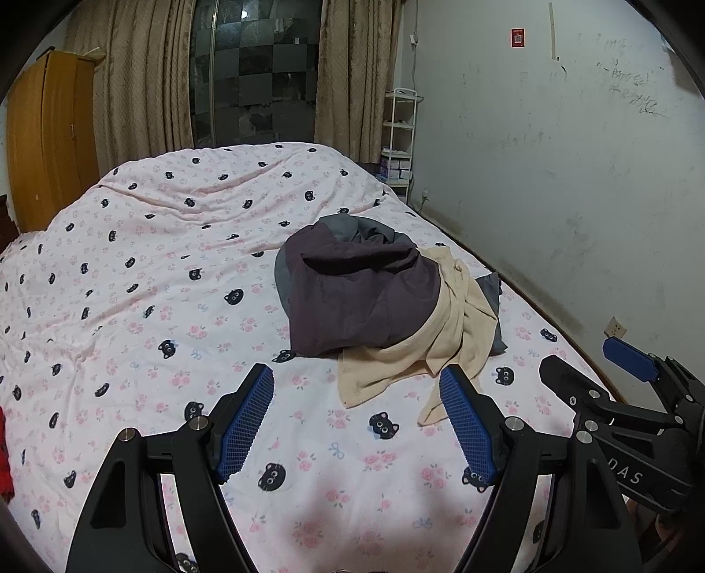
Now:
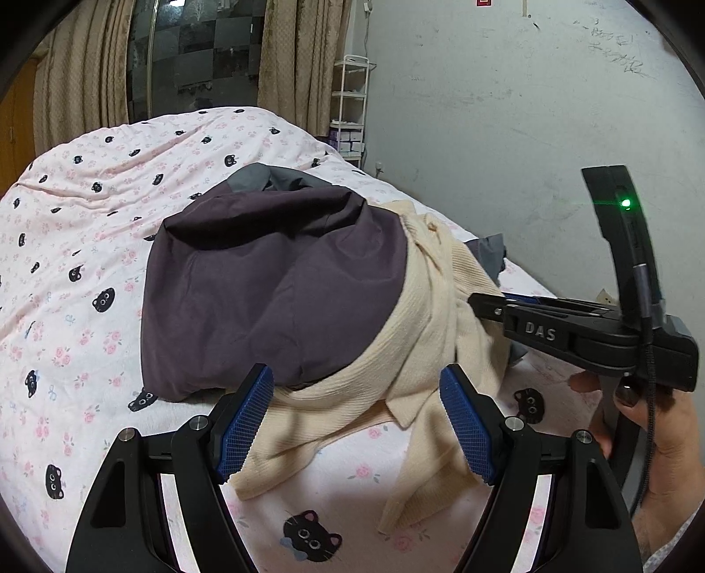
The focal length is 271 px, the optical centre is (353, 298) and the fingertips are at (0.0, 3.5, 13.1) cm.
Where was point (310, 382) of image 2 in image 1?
[391, 344]
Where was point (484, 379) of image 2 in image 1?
[476, 355]
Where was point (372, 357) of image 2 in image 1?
[421, 333]
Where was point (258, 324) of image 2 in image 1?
[371, 315]
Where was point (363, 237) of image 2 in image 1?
[418, 275]
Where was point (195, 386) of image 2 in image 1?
[333, 345]
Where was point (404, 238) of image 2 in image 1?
[439, 278]
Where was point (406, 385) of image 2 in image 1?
[435, 351]
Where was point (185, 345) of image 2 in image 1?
[329, 324]
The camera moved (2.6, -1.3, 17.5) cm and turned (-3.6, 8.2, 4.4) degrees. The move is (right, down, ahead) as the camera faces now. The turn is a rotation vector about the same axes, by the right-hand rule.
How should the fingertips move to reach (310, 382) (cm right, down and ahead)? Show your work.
In image 1: (391, 344)
Lens distortion: small
Without the rotation = (391, 344) rotated by (3.6, -8.2, -4.4) degrees = (355, 325)
Parallax in y = 325 - 382 = -57 px
Pixels from centre = 325 - 298 = 27 px
Depth = (focal length * move down - pixels from centre * move ahead) / parallax = (271 * (-1.3) - 27 * 17.5) / (-57) = (-352.3 - 472.5) / (-57) = -824.8 / (-57) = 14.5 cm
Right of the camera: about -2.4 cm
Down from the camera: about 4.7 cm
From the fingertips = (right, down, depth) - fingertips = (-2.4, 4.7, 14.5) - (0.0, 3.5, 13.1) = (-2.4, 1.2, 1.4) cm
Between the fingers? maybe
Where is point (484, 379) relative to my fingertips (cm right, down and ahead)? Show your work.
In image 1: (476, 355)
Lens distortion: large, but it has little effect on this depth
Without the rotation = (476, 355) rotated by (3.6, -8.2, -4.4) degrees = (434, 327)
Parallax in y = 327 - 379 = -52 px
Pixels from centre = 327 - 298 = 29 px
Depth = (focal length * move down - pixels from centre * move ahead) / parallax = (271 * (-1.3) - 29 * 17.5) / (-52) = (-352.3 - 507.5) / (-52) = -859.8 / (-52) = 16.5 cm
Right of the camera: about 9.0 cm
Down from the camera: about 5.6 cm
From the fingertips = (right, down, depth) - fingertips = (9.0, 5.6, 16.5) - (0.0, 3.5, 13.1) = (9.0, 2.1, 3.4) cm
Between the fingers? no
